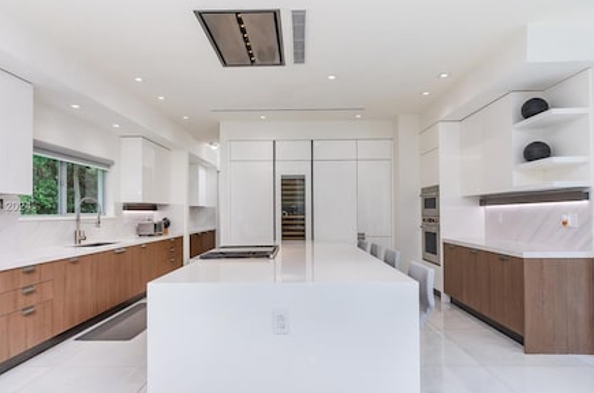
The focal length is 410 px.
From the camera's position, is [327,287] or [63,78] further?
[63,78]

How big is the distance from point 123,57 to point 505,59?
344 centimetres

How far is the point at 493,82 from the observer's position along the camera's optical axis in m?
3.87

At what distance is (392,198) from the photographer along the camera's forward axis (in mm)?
6551

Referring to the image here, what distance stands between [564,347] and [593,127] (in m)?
1.84

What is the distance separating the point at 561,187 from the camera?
11.5ft

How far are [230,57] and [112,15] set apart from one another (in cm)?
107

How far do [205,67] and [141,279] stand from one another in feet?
9.79

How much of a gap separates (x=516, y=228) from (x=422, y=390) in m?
2.65

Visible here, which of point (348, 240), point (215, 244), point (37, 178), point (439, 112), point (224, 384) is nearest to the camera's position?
point (224, 384)

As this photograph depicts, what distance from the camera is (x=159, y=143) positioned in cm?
661

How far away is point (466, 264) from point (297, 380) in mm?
3390

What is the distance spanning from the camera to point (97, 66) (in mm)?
4066

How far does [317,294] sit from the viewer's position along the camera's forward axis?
1962 mm

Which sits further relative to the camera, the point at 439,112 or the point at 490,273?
the point at 439,112

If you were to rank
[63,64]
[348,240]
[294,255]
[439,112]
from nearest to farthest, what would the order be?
[294,255], [63,64], [439,112], [348,240]

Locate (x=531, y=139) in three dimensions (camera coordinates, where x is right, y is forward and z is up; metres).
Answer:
(2.27, 4.02, 0.54)

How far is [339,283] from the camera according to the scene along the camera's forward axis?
6.44ft

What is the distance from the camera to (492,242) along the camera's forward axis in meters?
4.70

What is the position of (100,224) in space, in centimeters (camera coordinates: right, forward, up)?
(-259, 537, -37)

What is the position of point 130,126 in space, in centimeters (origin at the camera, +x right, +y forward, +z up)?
(-217, 536, 91)

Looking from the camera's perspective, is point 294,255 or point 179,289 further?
point 294,255

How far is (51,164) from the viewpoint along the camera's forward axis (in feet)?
15.4
